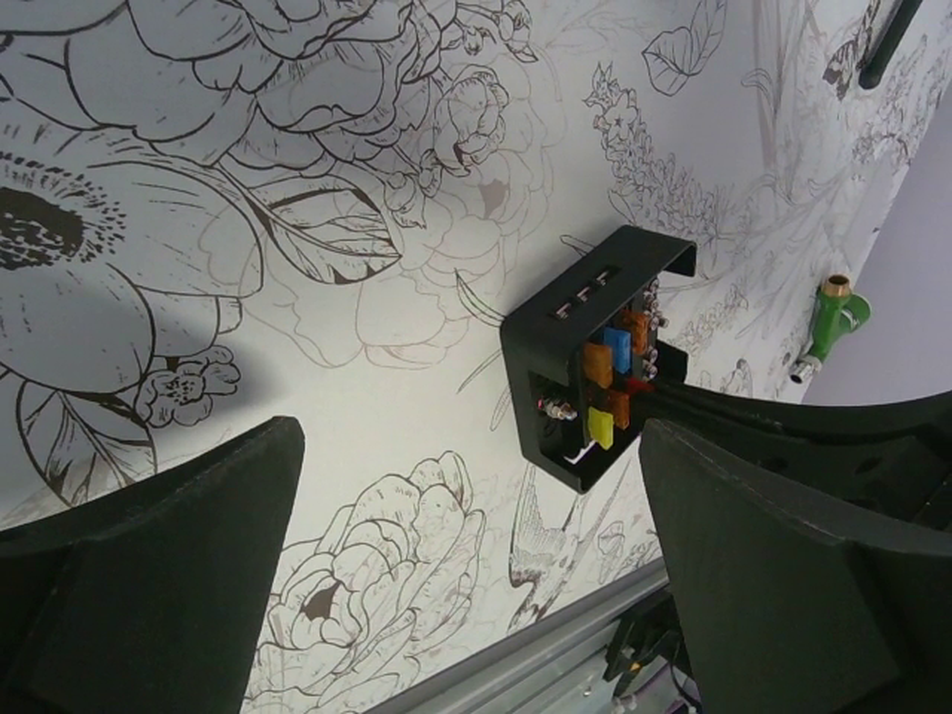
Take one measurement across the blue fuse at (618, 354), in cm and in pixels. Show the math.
Physical span ~ 1.7 cm
Edge pixels: (618, 329), (618, 371)
Span in pixels = 371 - 329 = 42 px
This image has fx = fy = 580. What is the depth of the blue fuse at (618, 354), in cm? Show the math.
Distance from the camera = focal length * physical span / span in pixels = 580 * 1.7 / 42 = 23.5 cm
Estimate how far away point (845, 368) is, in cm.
70.6
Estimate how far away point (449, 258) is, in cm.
18.9
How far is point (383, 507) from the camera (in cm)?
21.3
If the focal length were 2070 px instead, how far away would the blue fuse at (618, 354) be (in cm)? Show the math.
Distance from the camera = focal length * physical span / span in pixels = 2070 * 1.7 / 42 = 83.8 cm
